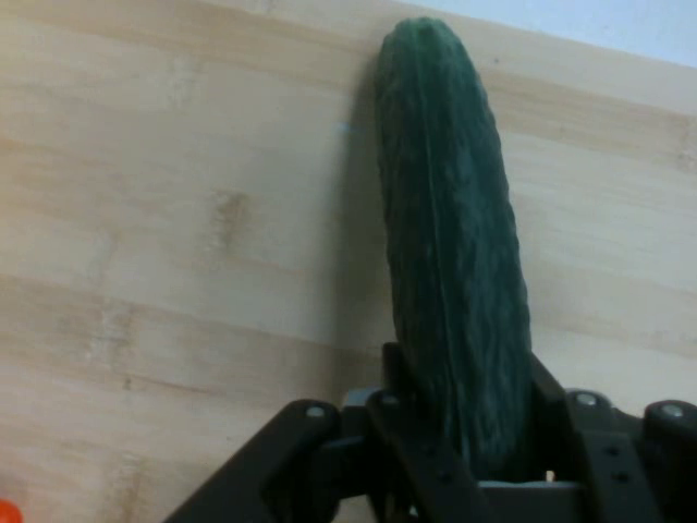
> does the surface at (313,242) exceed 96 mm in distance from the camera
Yes.
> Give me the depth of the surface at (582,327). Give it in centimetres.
20.5 cm.
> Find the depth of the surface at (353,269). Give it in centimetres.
20.8 cm.
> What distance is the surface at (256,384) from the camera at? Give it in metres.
0.199 m.
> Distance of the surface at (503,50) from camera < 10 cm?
No.
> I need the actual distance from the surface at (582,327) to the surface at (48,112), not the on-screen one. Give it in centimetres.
18.0 cm.
